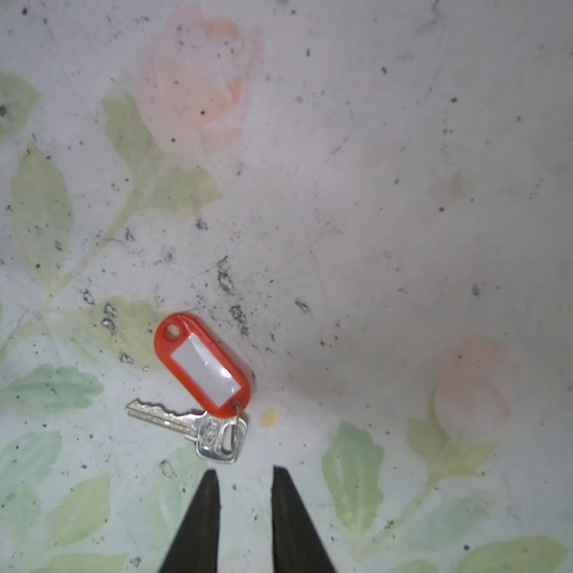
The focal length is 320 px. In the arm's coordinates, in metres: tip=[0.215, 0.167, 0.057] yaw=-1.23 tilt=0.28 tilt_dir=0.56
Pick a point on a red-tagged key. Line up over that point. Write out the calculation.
Red-tagged key: pixel (188, 351)
Spot straight below the gripper: (247, 407)
Offset right in the picture ≈ -0.024 m
Offset up in the picture ≈ 0.023 m
Picture right, in the arm's axes = (cos(yaw), sin(yaw)) = (cos(-1.23), sin(-1.23)) = (0.334, -0.942)
Picture up, in the arm's axes = (-sin(yaw), cos(yaw)) = (0.942, 0.334)
Move = offset right * picture right + offset up * picture up = -0.024 * (0.334, -0.942) + 0.023 * (0.942, 0.334) = (0.014, 0.030) m
Goal = tip + move = (0.215, 0.167) + (0.014, 0.030) = (0.229, 0.197) m
Length of the move = sqrt(0.014^2 + 0.030^2) = 0.033 m
Lined up before moving (within 0.02 m)? 0.033 >= 0.02, so no
